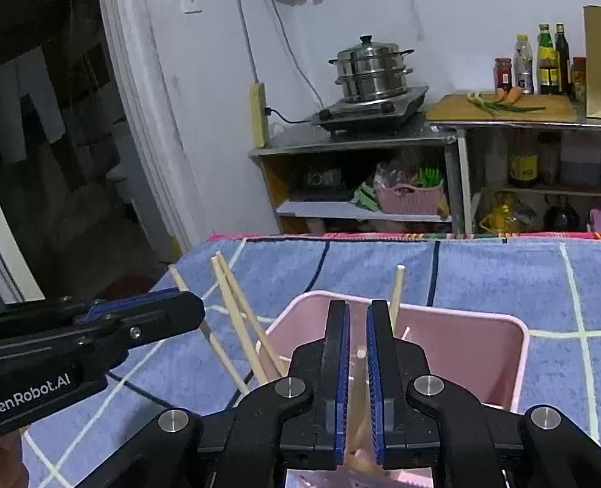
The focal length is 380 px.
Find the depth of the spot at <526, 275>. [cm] 38.0 centimetres
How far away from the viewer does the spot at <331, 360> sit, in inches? 3.6 inches
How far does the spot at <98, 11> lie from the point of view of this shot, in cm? 215.2 centimetres
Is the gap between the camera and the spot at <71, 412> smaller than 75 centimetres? yes
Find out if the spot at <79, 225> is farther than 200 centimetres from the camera yes
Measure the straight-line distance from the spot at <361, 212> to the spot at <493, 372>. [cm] 112.3 centimetres
